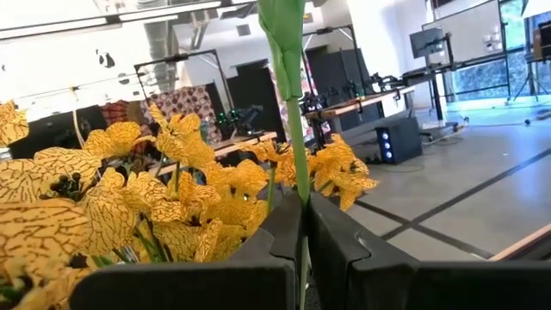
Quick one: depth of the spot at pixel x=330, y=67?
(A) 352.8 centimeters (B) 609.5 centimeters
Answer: A
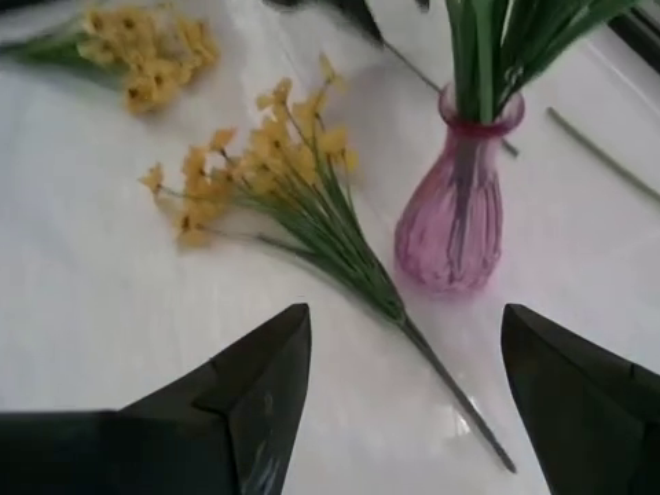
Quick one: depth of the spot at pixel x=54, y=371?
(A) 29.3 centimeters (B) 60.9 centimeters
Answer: A
